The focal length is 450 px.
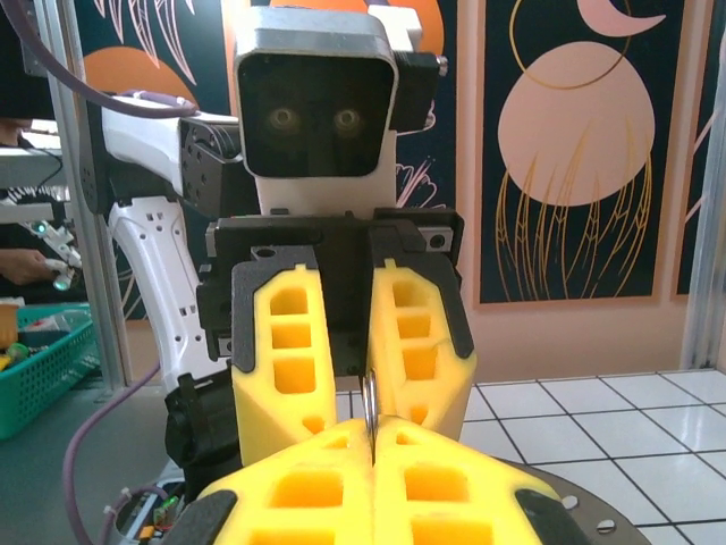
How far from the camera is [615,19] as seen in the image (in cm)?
67.9

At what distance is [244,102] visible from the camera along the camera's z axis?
126 millimetres

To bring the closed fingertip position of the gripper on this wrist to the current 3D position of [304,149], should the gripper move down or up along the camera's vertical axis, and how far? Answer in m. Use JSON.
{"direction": "up", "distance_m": 0.074}

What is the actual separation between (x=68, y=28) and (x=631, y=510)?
93.2 centimetres

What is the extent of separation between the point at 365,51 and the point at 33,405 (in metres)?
0.745

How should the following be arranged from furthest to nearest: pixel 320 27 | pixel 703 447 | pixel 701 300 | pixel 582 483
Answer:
pixel 701 300
pixel 703 447
pixel 582 483
pixel 320 27

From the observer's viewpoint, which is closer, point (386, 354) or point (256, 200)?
point (386, 354)

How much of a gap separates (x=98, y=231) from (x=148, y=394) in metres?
0.270

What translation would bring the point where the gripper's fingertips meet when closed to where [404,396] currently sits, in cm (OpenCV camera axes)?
(0.8, -0.5, 1.8)

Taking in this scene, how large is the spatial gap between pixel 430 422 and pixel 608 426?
592mm

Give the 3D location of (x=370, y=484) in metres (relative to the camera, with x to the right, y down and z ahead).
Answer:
(0.001, 0.030, 0.065)

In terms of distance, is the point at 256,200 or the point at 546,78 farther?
the point at 546,78

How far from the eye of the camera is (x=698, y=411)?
61.0 cm

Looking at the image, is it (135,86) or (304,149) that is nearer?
(304,149)

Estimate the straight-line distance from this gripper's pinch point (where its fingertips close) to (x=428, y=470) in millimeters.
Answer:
25

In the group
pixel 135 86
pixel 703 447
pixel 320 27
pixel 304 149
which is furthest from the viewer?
pixel 135 86

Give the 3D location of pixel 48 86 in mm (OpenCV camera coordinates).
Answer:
(-546, -330, 771)

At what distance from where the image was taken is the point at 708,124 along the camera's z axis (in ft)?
2.354

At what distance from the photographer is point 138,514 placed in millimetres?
462

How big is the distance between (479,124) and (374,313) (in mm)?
650

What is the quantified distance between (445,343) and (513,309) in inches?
27.12

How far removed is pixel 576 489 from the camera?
47.0cm

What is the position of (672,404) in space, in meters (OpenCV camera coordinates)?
(0.439, 0.181, 0.629)

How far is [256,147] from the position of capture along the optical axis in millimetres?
139

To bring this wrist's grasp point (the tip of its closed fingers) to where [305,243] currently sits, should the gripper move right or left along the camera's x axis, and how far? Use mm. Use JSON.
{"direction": "left", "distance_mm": 22}

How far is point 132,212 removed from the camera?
44.1 cm

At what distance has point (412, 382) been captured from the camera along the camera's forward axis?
0.378 feet
